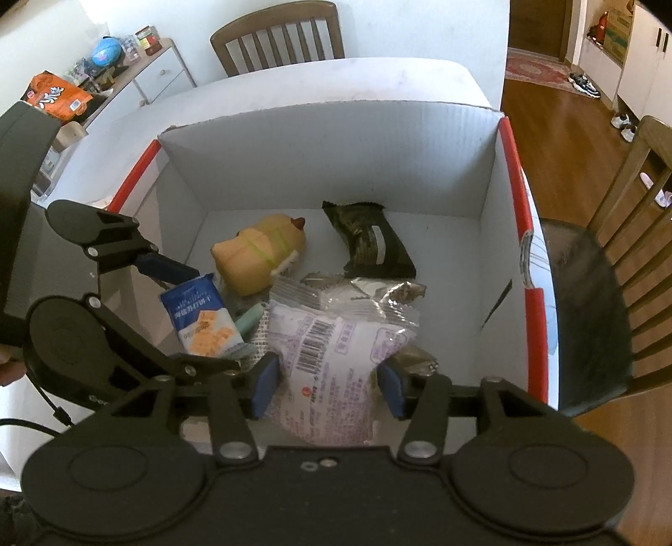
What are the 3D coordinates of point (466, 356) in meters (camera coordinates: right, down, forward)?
(0.094, 0.048, 0.198)

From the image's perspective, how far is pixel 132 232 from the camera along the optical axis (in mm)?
190

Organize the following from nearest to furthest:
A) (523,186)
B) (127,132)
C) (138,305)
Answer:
(523,186), (138,305), (127,132)

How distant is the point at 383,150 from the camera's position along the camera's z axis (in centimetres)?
20.7

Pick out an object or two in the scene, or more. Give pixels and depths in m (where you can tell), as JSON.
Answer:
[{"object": "white table", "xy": [336, 80], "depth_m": 0.402}, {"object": "clear purple-printed snack bag", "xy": [331, 361]}]

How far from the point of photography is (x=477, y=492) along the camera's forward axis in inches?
1.63

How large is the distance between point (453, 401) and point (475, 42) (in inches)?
49.30

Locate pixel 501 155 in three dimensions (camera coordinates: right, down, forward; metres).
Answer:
(0.103, -0.079, 0.155)

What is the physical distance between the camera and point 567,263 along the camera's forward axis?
1.716ft

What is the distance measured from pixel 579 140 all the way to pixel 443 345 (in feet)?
6.356

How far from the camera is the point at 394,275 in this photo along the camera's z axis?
0.732 feet

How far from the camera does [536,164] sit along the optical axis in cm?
121.0

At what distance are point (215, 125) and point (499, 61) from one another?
119.5 centimetres

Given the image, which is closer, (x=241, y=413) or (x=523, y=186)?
(x=241, y=413)

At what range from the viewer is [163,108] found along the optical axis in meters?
0.510

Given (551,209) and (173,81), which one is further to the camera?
(551,209)

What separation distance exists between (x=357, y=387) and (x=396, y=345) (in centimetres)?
2.4

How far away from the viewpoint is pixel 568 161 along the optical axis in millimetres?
1181
